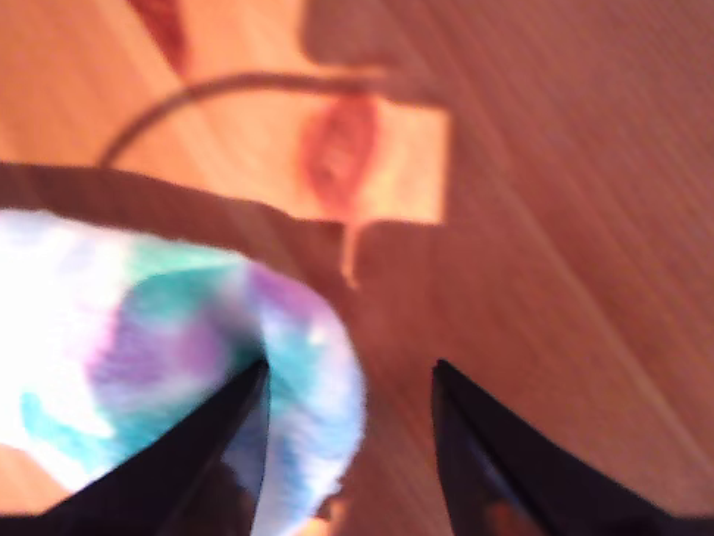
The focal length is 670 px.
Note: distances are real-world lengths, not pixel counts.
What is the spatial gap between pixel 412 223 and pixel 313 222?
0.022 meters

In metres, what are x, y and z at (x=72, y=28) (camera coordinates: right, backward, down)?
(-0.069, -0.158, -0.058)

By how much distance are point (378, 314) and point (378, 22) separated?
0.201 feet

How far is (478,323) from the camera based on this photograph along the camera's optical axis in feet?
0.447

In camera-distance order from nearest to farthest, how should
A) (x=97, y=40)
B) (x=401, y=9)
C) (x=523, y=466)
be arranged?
(x=523, y=466), (x=401, y=9), (x=97, y=40)

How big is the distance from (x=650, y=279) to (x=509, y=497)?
57 mm

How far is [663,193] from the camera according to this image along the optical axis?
125 millimetres

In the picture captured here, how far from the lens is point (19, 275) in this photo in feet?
0.403

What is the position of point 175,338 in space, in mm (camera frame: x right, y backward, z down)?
(-32, -118, 13)

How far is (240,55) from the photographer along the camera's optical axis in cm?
14.6

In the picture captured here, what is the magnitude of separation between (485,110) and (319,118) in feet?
0.115

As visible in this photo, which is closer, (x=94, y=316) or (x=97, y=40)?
(x=94, y=316)

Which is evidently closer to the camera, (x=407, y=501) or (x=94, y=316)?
(x=94, y=316)

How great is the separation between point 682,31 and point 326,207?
0.075 meters

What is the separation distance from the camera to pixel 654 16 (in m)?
0.122

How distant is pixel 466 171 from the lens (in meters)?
0.134

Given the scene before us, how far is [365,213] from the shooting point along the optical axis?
14.1cm

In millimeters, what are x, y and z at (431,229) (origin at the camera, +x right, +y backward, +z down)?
(15, -137, -8)

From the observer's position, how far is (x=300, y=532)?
15.2 centimetres

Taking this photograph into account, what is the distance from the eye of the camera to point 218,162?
150 mm

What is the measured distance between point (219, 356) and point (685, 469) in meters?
0.088

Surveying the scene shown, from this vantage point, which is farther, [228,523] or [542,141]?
[542,141]

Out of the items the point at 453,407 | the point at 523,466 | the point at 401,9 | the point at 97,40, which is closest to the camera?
the point at 523,466
